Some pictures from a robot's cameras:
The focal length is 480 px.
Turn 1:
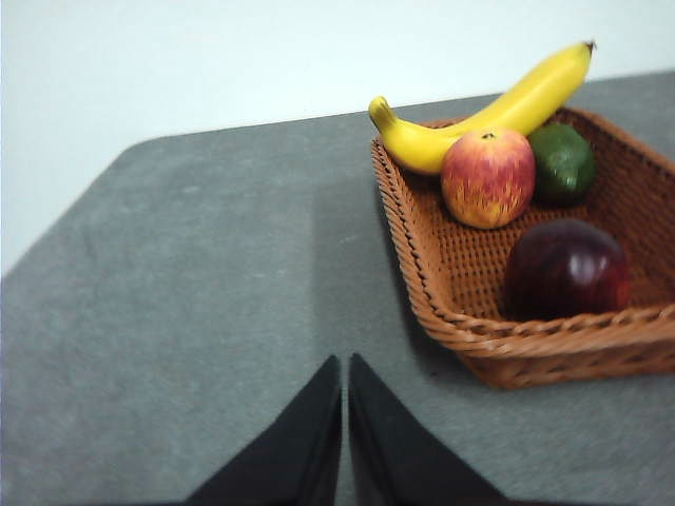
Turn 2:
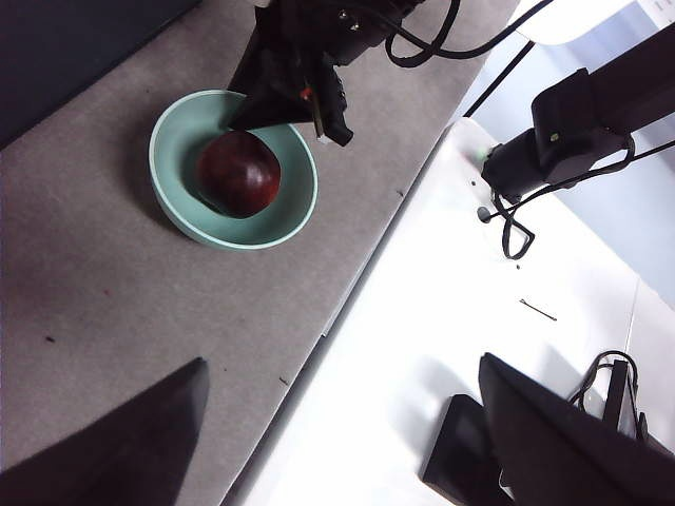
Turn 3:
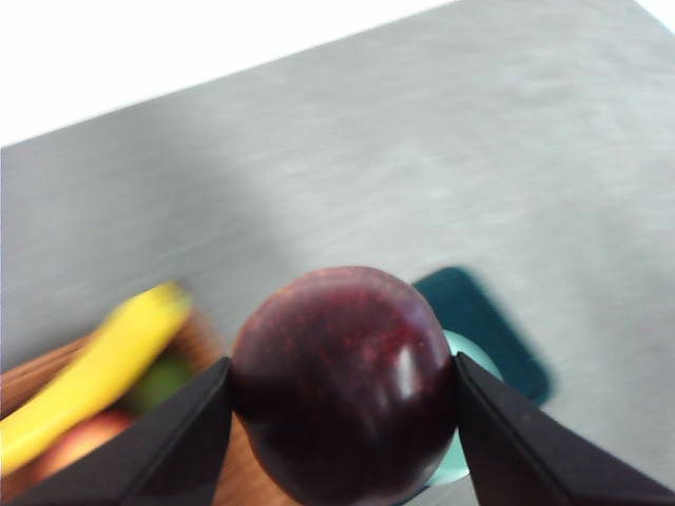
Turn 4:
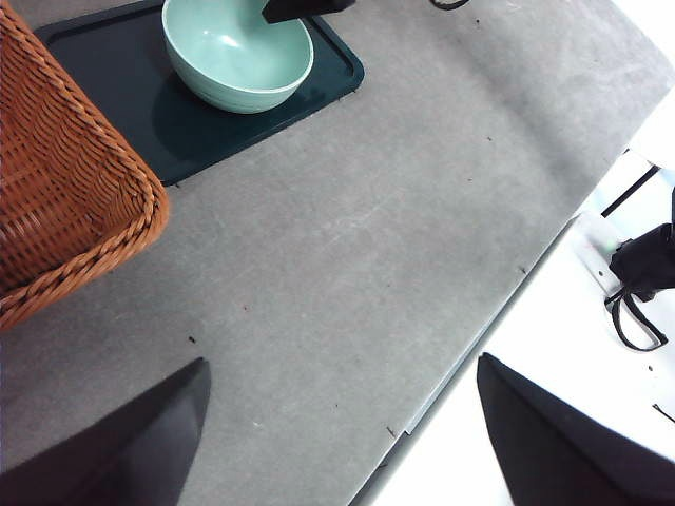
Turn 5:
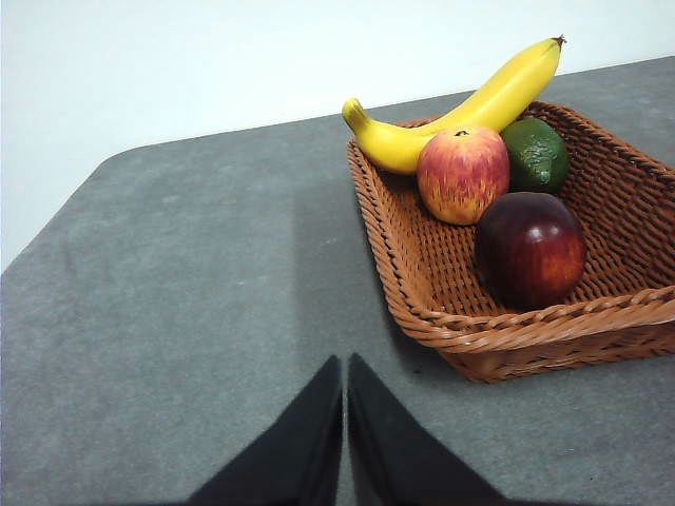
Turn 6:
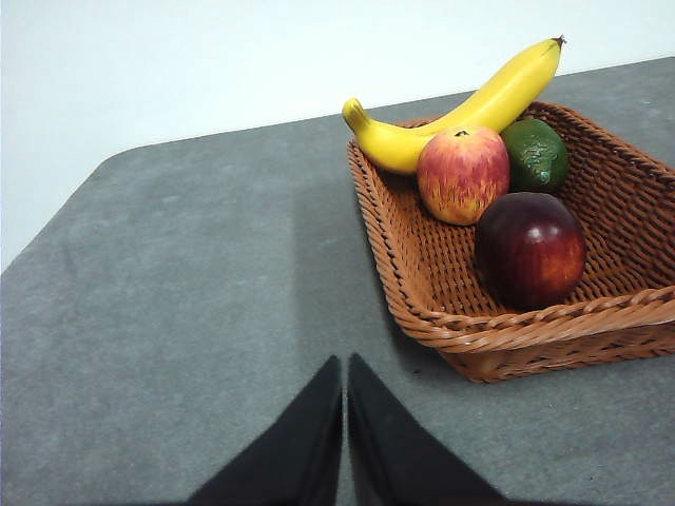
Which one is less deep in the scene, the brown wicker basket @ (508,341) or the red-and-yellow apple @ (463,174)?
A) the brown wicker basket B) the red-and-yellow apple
A)
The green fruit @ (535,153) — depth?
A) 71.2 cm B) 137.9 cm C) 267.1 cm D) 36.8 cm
D)
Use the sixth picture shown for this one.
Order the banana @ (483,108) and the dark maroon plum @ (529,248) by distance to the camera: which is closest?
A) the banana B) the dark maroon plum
B)
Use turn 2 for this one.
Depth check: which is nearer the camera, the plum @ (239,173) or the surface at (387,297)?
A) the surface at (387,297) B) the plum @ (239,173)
B)
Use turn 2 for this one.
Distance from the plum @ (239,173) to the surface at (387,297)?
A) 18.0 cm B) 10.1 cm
A)
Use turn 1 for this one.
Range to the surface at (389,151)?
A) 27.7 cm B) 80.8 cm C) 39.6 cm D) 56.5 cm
C)
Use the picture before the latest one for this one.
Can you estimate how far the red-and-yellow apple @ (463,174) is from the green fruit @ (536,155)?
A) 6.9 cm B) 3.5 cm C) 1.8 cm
A)
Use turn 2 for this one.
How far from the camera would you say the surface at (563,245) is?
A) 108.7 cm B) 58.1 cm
B)
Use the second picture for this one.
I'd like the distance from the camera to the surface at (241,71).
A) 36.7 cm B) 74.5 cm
A)
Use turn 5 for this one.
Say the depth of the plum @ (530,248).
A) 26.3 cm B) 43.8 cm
A)
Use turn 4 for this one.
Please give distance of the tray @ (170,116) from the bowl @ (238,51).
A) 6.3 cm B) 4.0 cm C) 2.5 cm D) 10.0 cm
D)
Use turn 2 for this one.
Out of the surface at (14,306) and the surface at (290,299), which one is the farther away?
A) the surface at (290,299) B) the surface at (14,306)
A)
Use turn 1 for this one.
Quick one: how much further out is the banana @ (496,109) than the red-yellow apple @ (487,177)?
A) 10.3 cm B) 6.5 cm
B)
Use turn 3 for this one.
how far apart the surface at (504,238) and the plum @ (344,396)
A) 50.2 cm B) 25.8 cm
A)
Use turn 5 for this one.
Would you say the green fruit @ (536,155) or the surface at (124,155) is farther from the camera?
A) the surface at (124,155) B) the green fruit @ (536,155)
A)
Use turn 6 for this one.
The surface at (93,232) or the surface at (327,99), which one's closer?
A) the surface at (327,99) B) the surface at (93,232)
B)
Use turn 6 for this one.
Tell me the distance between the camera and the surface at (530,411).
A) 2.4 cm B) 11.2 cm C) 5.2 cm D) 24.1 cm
D)
